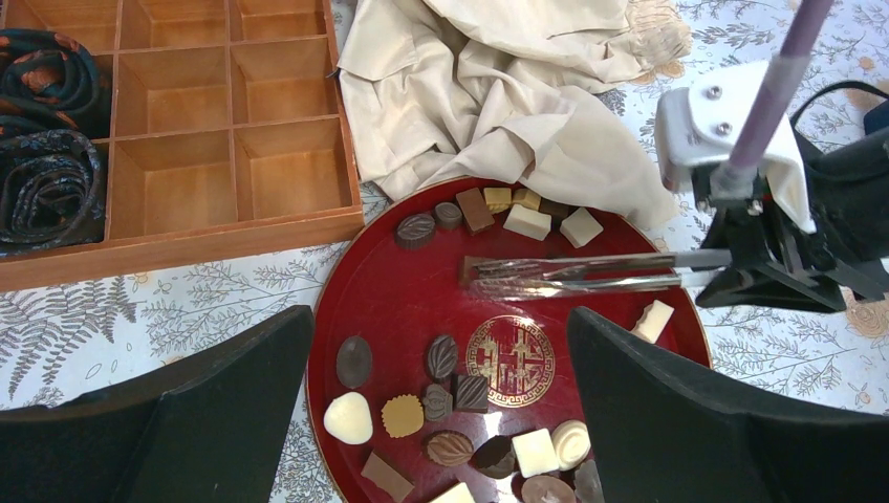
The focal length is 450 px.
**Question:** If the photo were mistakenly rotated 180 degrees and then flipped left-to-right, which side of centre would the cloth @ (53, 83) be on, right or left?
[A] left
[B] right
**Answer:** A

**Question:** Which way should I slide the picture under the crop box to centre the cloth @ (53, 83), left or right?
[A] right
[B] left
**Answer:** A

